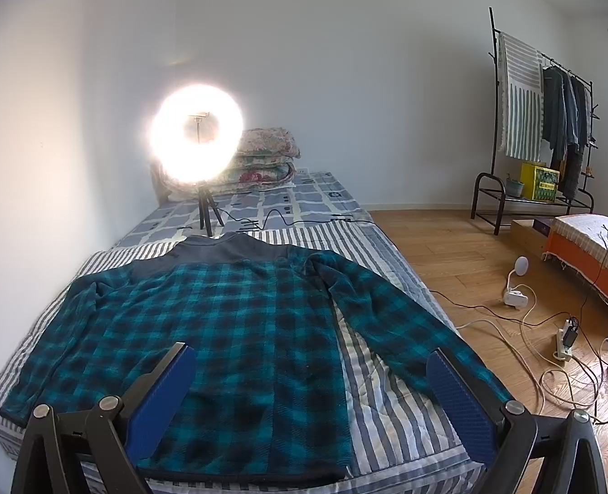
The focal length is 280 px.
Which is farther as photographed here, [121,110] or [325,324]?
[121,110]

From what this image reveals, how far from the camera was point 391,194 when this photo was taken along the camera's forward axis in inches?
78.86

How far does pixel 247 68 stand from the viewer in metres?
1.528

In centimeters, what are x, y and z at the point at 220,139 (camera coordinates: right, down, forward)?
(-27.7, -35.9, 84.6)

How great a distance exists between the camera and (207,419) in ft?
0.964

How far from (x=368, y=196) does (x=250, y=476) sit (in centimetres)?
195.6

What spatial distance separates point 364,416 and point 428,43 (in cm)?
220.7

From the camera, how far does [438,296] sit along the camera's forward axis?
101.8cm

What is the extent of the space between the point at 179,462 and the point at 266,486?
0.353 feet

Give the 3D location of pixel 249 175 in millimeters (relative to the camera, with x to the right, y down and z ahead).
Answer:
(-278, -365, 1364)

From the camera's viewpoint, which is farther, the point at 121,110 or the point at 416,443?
the point at 121,110

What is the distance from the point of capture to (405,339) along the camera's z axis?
0.414 meters

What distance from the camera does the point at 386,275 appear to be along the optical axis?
0.608 m

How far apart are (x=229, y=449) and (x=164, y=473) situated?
0.091 metres

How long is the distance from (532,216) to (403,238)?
1.316 metres

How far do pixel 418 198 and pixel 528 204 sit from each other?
955mm

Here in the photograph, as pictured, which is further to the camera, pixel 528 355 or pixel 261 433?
pixel 528 355

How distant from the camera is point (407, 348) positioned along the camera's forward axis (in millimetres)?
394

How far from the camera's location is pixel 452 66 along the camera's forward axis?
152.5 centimetres

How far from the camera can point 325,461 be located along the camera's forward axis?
240mm

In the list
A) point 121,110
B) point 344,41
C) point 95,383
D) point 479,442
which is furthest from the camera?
point 344,41

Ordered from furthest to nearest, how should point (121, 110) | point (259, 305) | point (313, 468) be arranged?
point (121, 110) → point (259, 305) → point (313, 468)

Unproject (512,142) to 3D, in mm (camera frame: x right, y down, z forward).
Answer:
(1472, -767, 1460)
